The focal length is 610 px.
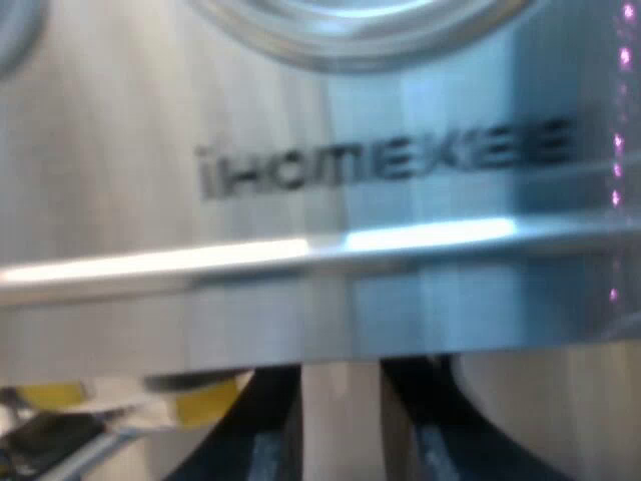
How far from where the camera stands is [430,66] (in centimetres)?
6.9

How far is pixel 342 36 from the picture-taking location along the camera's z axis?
2.73 inches

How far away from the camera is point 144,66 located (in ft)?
0.235

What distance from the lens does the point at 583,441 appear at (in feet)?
0.707

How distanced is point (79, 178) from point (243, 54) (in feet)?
0.086

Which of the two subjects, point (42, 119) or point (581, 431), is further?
point (581, 431)

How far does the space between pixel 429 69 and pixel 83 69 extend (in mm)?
40

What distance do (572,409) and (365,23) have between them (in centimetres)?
18.4

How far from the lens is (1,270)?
8.0 cm

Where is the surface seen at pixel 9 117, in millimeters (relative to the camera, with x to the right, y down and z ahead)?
(-39, -16, 75)

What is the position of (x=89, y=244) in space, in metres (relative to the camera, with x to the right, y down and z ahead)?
(-0.031, -0.001, 0.079)

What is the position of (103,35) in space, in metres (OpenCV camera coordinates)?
(-0.026, -0.025, 0.071)

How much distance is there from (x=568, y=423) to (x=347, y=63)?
185 mm

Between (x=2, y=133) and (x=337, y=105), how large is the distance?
0.041 m

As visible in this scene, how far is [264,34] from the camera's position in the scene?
7.0 cm

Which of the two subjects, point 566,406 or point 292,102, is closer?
point 292,102

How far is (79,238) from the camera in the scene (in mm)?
79

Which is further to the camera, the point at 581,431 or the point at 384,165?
the point at 581,431

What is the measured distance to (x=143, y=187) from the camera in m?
0.077

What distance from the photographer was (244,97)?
0.072m
